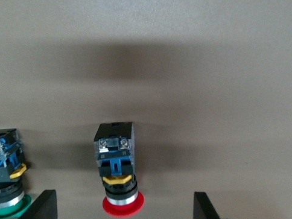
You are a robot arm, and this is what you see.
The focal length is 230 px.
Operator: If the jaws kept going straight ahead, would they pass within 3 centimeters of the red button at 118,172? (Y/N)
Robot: Y
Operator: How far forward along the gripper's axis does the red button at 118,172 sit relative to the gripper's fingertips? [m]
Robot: Approximately 0.027 meters
